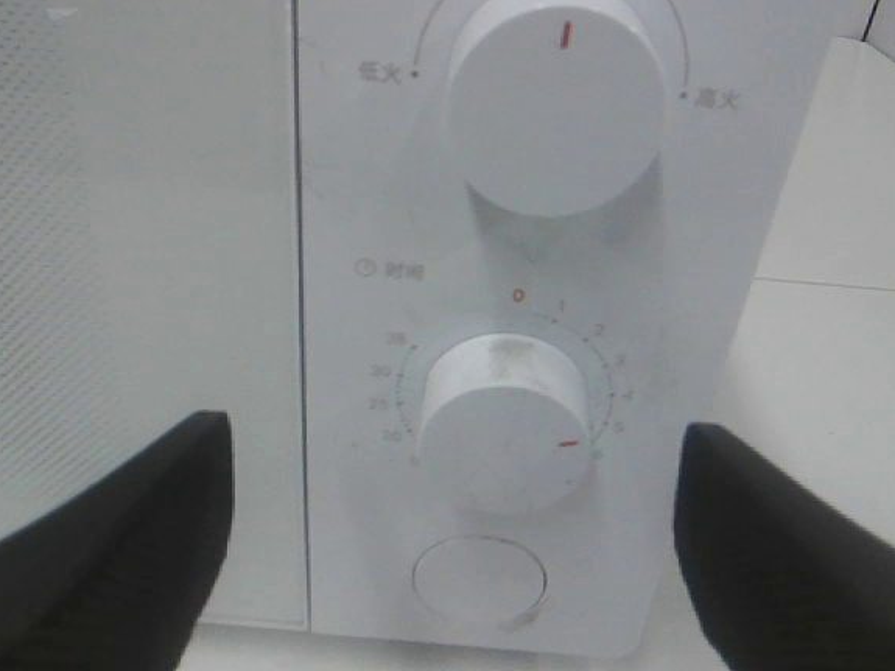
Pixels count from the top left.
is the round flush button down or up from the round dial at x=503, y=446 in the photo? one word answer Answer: down
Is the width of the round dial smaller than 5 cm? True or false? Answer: True
